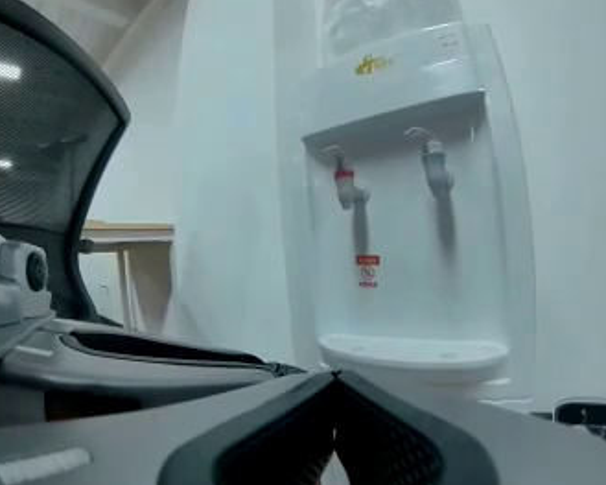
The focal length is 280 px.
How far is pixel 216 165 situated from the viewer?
80.7 cm

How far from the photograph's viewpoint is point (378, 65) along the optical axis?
298mm

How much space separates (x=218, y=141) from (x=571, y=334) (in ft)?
3.516

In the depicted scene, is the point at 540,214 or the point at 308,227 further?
the point at 540,214

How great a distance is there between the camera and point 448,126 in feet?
0.909

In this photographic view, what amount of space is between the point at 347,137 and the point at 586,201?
0.569 meters

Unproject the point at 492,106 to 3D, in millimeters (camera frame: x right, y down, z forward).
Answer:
(194, -144, 230)

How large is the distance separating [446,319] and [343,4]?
50.8 cm

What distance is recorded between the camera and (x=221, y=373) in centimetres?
10.3

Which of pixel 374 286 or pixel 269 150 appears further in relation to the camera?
pixel 269 150

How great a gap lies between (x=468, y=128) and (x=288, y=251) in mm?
473

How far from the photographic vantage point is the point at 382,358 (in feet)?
0.954

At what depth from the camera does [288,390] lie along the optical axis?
0.090m

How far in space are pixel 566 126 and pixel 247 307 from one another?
908 mm

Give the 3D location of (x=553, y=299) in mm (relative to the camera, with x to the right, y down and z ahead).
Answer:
(562, 136, 474)

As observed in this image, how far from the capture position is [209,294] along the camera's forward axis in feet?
2.756

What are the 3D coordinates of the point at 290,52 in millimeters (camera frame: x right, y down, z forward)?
(-48, -521, 680)

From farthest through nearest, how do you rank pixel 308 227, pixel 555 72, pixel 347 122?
pixel 555 72 > pixel 308 227 > pixel 347 122

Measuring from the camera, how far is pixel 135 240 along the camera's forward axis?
121.8 cm

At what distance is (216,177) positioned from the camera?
0.808m

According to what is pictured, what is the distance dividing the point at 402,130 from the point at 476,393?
1.049 ft

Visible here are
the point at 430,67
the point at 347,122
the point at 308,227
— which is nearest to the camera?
the point at 430,67
